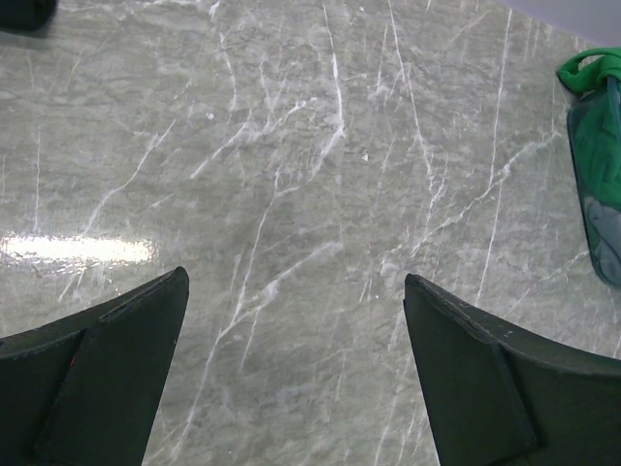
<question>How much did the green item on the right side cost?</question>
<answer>Can't tell from the photo.</answer>
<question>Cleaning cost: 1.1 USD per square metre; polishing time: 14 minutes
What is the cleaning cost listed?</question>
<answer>The cleaning cost is 1.1 USD per square metre.</answer>
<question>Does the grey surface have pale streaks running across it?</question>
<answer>Yes, it does.</answer>
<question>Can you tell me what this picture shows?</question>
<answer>Two dark gripper fingers reach over a grey marble-patterned surface with white veins, with a green, fabric-like item at the right edge and a dark object in the top left corner.</answer>
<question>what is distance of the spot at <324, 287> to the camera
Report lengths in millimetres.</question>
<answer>394 mm.</answer>
